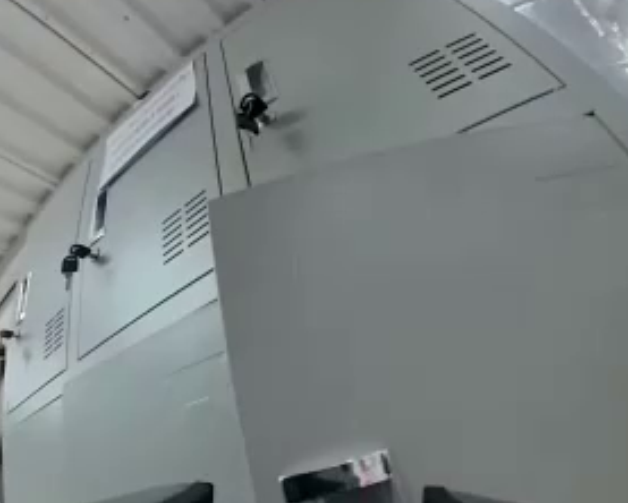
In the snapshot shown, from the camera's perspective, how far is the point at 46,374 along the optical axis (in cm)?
39.4

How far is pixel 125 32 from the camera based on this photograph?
4.265ft

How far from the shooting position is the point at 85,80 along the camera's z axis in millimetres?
1386

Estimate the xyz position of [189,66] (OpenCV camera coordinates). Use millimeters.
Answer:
(-197, -303, 523)

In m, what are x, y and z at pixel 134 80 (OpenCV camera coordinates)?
(-0.827, -0.830, 1.482)

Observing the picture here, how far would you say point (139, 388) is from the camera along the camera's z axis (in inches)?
11.09

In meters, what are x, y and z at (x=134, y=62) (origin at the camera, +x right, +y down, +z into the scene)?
(-0.799, -0.887, 1.417)

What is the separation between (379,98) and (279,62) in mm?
168

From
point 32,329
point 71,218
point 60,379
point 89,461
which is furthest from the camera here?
point 71,218

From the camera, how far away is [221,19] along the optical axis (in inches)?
54.61

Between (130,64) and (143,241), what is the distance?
1.49m

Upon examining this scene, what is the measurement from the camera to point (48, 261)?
1.733ft

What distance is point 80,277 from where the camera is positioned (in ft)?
1.41

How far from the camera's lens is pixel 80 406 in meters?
0.32

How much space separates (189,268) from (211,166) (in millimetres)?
119

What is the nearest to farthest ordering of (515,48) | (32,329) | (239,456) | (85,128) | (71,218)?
(239,456) < (515,48) < (32,329) < (71,218) < (85,128)

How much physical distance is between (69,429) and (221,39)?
0.59 metres

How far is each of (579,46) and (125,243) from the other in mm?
496

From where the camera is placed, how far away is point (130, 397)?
28.3 centimetres

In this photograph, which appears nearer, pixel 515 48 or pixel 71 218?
pixel 515 48

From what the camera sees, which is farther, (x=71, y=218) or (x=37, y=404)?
(x=71, y=218)

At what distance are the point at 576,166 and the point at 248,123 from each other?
26.5 centimetres
